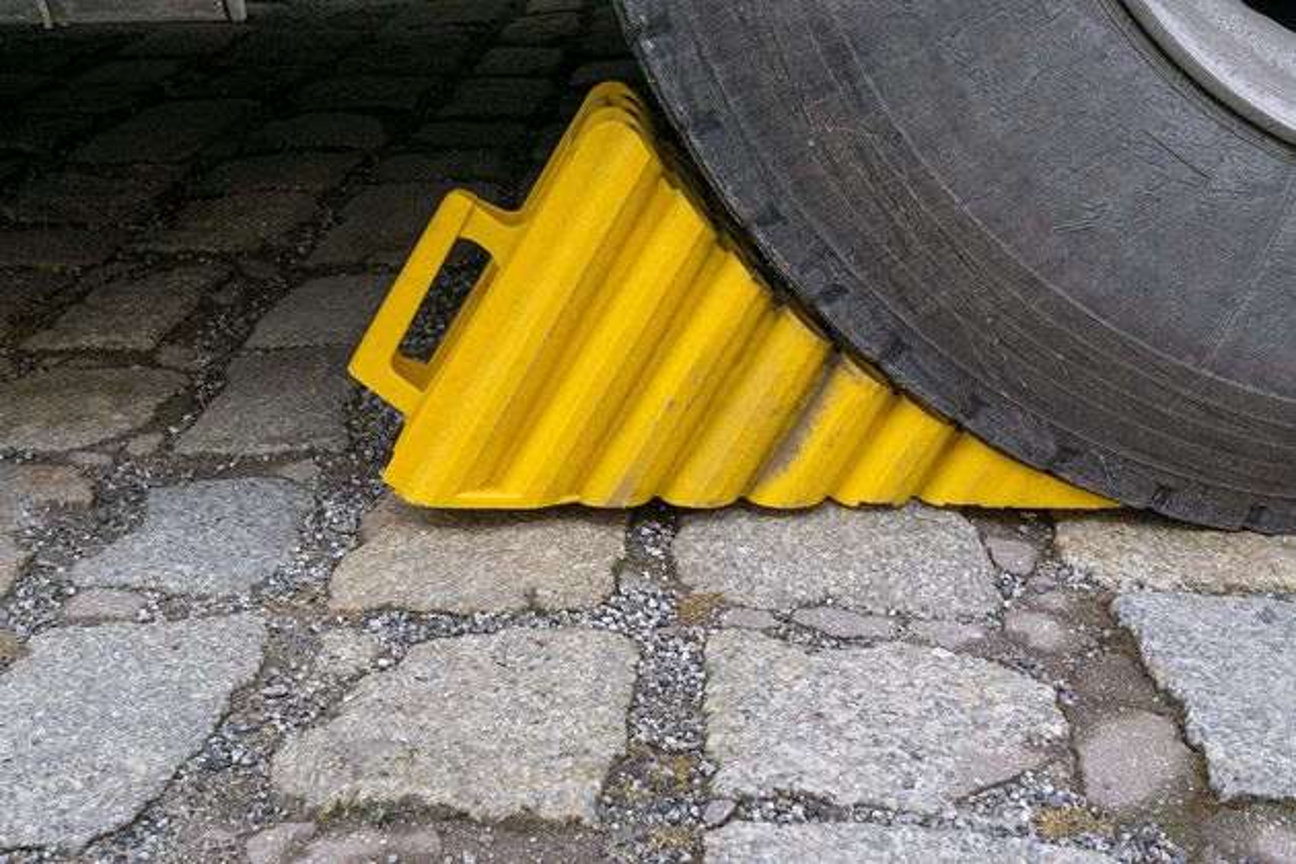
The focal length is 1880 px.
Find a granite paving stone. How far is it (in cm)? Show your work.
Pixel: (474, 731)
Opposite edges: (272, 772), (630, 694)
Apparent span = √((630 − 272)² + (772 − 694)²) = 366 px
Actual span ≈ 18.5 cm
Distance from the camera = focal length × actual span ÷ apparent span = 1880 × 18.5 ÷ 366 = 95.0 cm
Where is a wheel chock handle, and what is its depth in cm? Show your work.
Pixel: (414, 291)
Opposite edges: (371, 389), (480, 200)
Apparent span = √((480 − 371)² + (389 − 200)²) = 218 px
Actual span ≈ 12.8 cm
Distance from the camera = focal length × actual span ÷ apparent span = 1880 × 12.8 ÷ 218 = 110.4 cm
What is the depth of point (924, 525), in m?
1.113
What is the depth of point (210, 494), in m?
1.170
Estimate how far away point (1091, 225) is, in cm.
102.5
